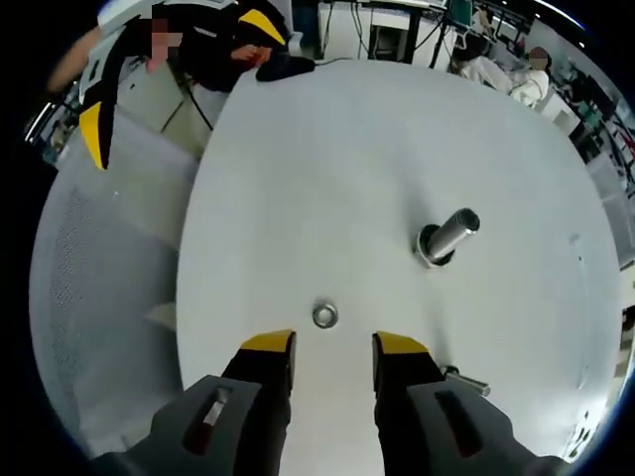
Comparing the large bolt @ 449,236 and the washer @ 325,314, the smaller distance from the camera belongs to the large bolt.
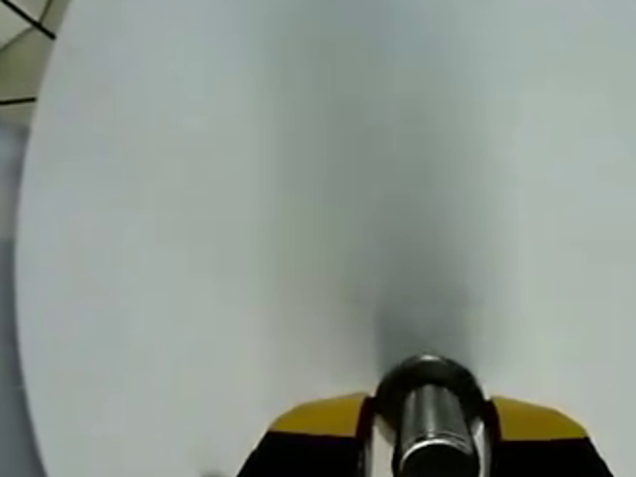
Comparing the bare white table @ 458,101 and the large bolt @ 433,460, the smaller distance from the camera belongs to the large bolt.
